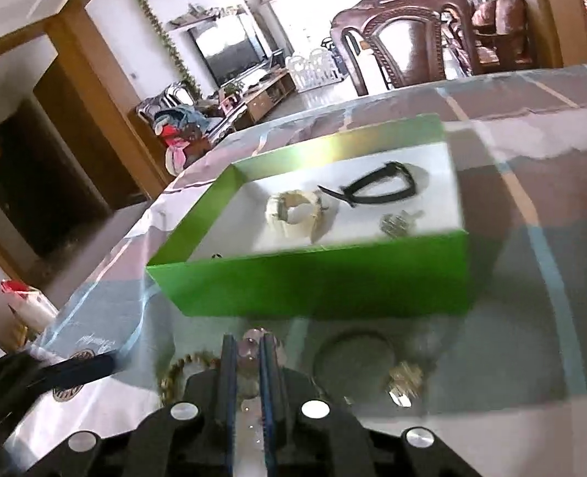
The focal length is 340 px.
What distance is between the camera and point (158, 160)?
3.205 meters

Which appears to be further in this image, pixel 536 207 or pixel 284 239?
pixel 284 239

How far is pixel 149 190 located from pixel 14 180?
2.248 meters

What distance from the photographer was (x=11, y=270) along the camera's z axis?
6.372ft

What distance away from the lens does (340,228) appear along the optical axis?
13.87 inches

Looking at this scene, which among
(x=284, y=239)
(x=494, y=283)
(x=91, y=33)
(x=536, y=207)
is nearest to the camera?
(x=494, y=283)

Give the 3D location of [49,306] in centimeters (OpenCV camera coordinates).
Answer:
(-173.9, 47.4, 193.5)

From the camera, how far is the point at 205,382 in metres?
0.090

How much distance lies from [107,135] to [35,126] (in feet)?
4.996

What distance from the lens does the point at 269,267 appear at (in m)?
0.240

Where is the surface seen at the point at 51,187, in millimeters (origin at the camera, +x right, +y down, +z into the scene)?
(-3410, -789, 3905)

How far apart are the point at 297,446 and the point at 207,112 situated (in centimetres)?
367.2

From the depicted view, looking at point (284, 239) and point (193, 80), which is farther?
point (193, 80)

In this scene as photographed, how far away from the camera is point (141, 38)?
309.2cm

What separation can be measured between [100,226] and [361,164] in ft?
13.555

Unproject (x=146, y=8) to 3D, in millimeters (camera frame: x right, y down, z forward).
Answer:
(-1628, -2790, 3068)

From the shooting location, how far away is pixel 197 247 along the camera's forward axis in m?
0.366

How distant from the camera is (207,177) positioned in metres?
0.682

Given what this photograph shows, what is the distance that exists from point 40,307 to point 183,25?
367.4 centimetres

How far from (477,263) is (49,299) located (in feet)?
11.600

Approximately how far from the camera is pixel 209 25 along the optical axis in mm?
3972

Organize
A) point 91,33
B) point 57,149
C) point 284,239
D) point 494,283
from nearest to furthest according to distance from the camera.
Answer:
point 494,283
point 284,239
point 91,33
point 57,149

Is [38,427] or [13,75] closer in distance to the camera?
[38,427]
